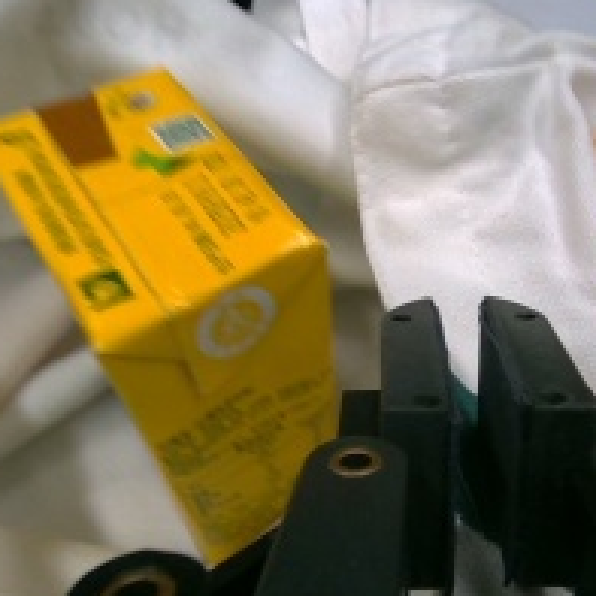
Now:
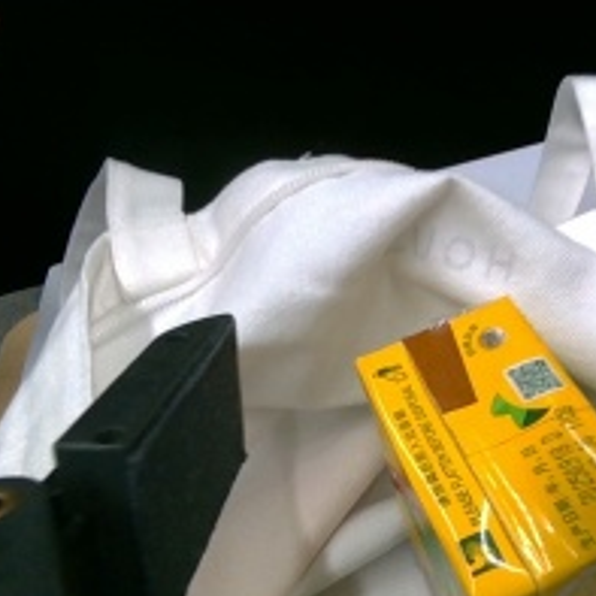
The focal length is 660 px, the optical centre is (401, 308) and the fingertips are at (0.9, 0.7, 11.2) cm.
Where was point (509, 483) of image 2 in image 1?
[144, 225]
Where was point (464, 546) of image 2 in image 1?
[86, 285]
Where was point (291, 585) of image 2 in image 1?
out of view
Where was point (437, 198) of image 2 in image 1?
out of view
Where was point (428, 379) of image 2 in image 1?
[61, 142]
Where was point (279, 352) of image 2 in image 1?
out of view
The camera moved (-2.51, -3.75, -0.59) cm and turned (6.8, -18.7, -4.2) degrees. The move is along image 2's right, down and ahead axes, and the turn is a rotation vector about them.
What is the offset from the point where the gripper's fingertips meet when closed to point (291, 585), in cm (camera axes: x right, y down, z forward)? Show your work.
In image 1: out of view, so can't triangulate
Depth ≈ 20.6 cm
Right of the camera = (x − centre x) × depth ÷ focal length = (291 − 401) × 20.6 ÷ 660 = -3.4 cm
Down from the camera = (y − centre y) × depth ÷ focal length = (585 − 308) × 20.6 ÷ 660 = 8.6 cm
Offset = (right, down, depth) − fingertips = (-3.4, 8.6, 20.6) − (0.9, 0.7, 11.2) = (-4.3, 7.9, 9.4) cm
Is that point where the fingertips would close? no
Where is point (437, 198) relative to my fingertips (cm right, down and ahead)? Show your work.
In image 1: out of view, so can't triangulate
Depth ≈ 17.1 cm
Right of the camera = (x − centre x) × depth ÷ focal length = (437 − 401) × 17.1 ÷ 660 = 0.9 cm
Down from the camera = (y − centre y) × depth ÷ focal length = (198 − 308) × 17.1 ÷ 660 = -2.9 cm
Offset = (right, down, depth) − fingertips = (0.9, -2.9, 17.1) − (0.9, 0.7, 11.2) = (0.0, -3.6, 5.9) cm
Is that point where the fingertips would close? no
